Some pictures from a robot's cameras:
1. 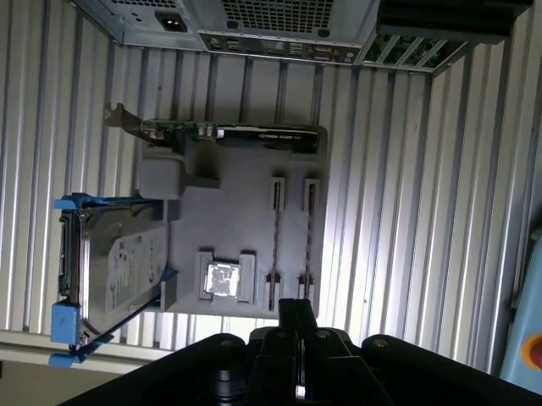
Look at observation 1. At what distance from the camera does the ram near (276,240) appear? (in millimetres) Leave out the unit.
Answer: 366
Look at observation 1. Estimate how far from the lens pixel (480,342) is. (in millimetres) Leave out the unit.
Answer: 372
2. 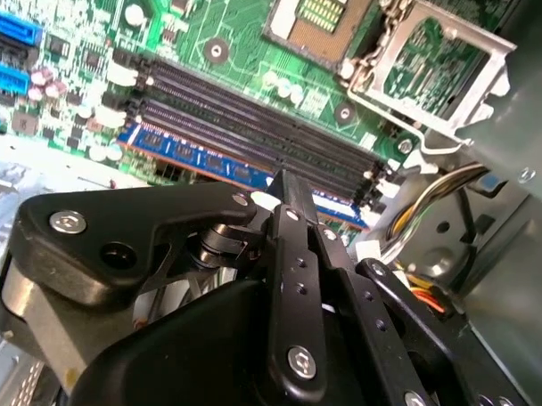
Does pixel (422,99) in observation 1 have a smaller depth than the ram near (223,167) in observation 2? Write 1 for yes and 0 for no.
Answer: 0
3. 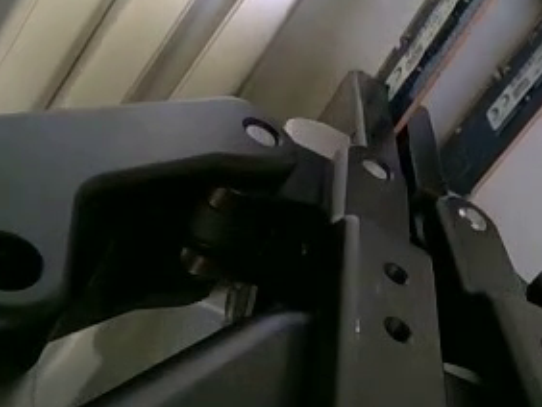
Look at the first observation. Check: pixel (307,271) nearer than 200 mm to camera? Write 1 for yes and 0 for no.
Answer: 0
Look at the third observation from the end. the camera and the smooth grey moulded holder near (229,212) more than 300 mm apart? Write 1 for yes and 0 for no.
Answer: 1
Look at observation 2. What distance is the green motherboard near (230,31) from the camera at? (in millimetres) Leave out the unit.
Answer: 167
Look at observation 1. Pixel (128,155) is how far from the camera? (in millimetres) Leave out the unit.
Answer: 378
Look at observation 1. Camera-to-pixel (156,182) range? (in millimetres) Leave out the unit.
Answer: 232
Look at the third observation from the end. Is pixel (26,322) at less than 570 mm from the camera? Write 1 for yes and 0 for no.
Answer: 1
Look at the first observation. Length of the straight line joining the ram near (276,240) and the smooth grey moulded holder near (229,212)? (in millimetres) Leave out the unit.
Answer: 60
